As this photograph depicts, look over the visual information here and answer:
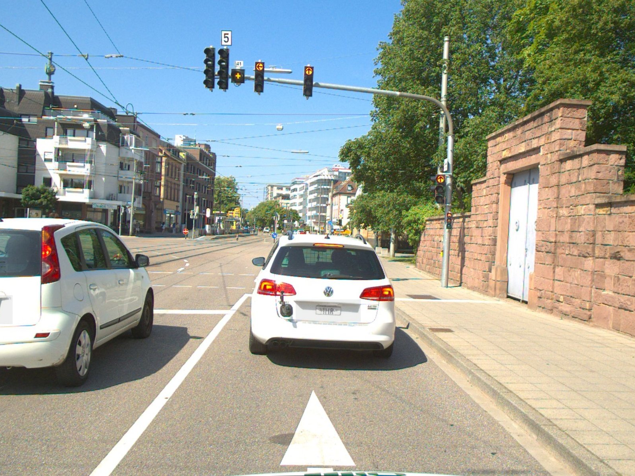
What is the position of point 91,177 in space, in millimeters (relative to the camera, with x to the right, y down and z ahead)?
(-26073, -6661, 74188)

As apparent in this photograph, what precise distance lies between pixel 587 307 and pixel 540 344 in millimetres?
2874

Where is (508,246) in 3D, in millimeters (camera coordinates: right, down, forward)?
(4649, 203, 15579)

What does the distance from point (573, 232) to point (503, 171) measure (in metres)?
4.53

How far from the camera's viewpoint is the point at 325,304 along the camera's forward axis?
713 centimetres

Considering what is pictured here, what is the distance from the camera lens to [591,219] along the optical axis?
10.7 metres

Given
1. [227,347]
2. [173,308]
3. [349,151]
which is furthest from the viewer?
[349,151]

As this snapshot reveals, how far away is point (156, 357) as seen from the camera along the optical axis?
7.57 metres

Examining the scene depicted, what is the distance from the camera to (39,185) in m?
73.9

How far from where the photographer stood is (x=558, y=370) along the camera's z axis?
6716mm

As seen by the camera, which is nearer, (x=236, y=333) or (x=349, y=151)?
(x=236, y=333)

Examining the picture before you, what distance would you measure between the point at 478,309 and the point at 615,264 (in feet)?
9.92

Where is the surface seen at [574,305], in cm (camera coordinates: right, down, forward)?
(448, 112, 1114)

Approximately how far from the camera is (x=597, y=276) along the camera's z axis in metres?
10.5

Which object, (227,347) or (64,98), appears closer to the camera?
(227,347)

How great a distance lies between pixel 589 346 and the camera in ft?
27.1

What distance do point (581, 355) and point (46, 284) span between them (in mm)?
5957

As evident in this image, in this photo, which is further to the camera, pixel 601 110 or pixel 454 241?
pixel 454 241

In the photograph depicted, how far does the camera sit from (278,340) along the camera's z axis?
721 cm

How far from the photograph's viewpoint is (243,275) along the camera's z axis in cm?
2004

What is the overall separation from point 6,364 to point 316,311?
3093 millimetres

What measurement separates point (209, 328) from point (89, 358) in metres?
3.47

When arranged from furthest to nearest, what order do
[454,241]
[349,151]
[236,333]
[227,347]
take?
[349,151], [454,241], [236,333], [227,347]
